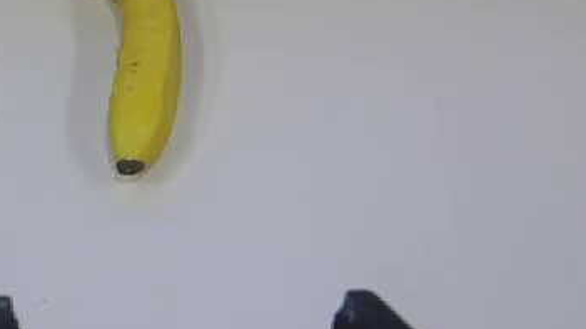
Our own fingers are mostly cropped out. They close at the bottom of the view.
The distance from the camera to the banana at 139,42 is 42.4 cm.
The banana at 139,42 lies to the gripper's left.
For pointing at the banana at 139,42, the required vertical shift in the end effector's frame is down.
